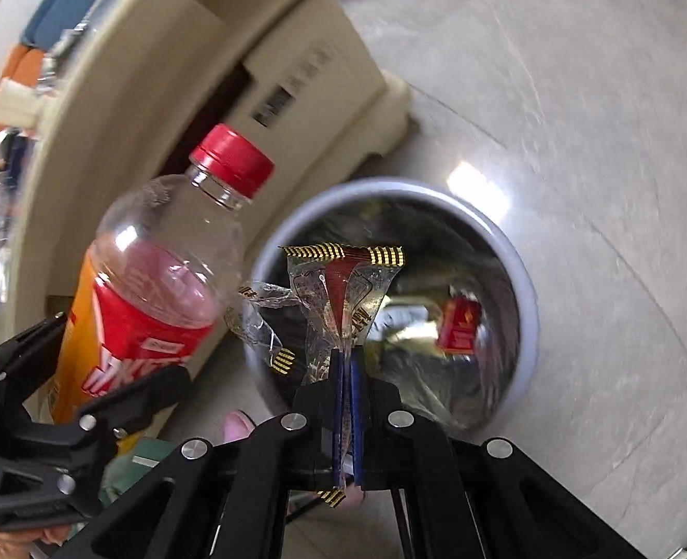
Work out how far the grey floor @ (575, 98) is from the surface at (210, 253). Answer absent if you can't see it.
It's about 23.3 in.
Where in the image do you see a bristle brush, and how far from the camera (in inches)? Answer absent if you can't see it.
absent
